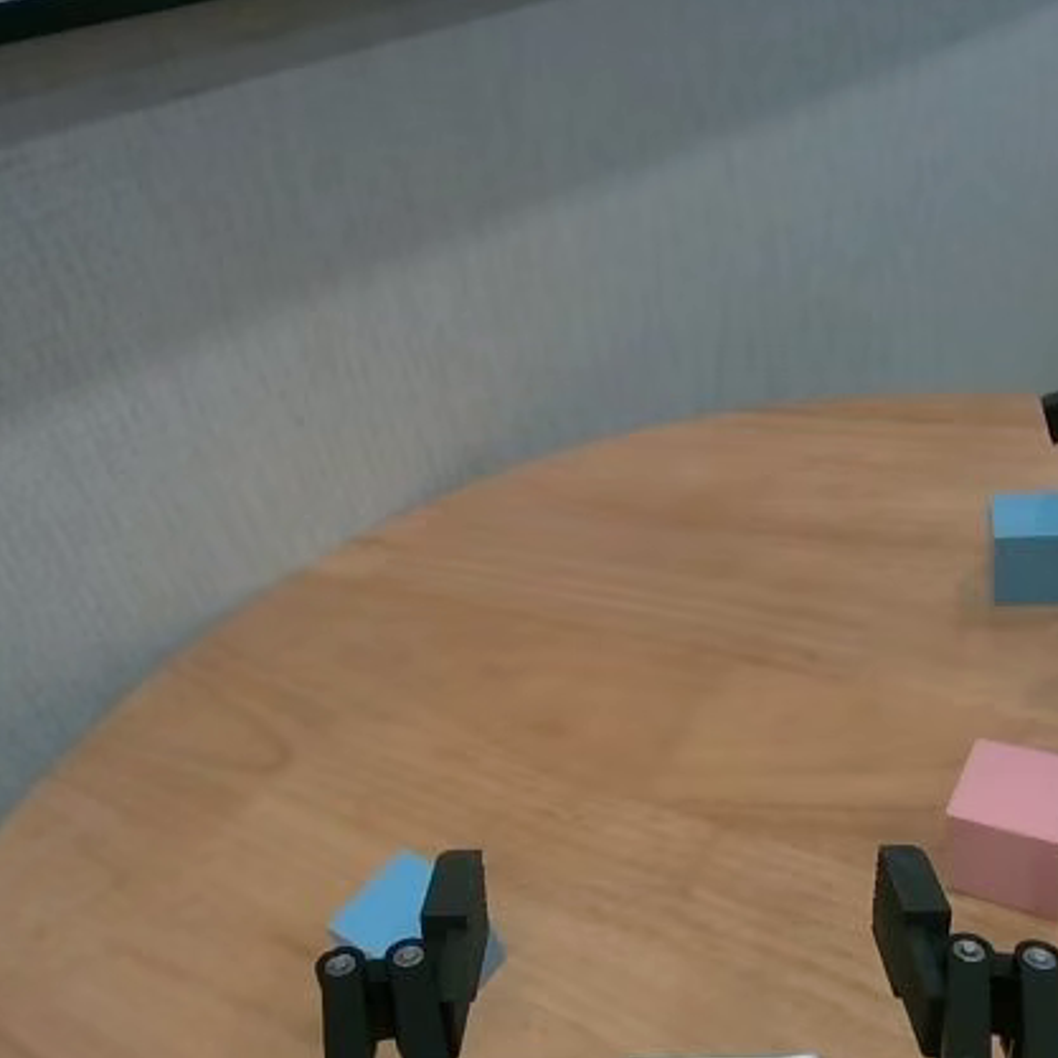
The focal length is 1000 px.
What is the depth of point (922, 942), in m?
0.152
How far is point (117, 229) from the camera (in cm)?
39.5
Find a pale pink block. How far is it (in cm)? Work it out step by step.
Location: (1021, 797)
Edges: (996, 902), (1027, 750)
Apparent size = √((1027 − 996)² + (902 − 750)²) = 155 px
Physical size ≈ 4.1 cm
Depth = focal length × physical size ÷ apparent size = 1000 × 4.1 ÷ 155 = 26.5 cm
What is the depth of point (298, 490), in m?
0.485
